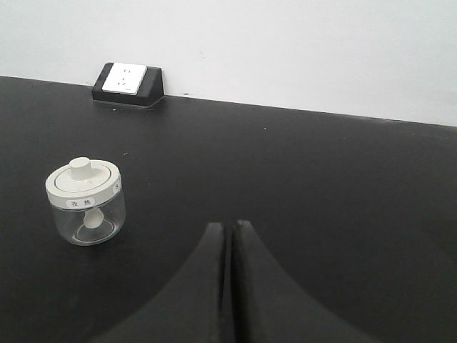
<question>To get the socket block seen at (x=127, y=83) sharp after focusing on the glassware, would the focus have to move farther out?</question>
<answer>yes</answer>
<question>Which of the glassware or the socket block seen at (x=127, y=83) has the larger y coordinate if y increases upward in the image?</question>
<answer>the socket block</answer>
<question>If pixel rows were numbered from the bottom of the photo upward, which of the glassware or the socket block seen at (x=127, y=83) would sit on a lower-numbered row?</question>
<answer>the glassware</answer>
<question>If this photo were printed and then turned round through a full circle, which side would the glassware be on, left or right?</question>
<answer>left</answer>
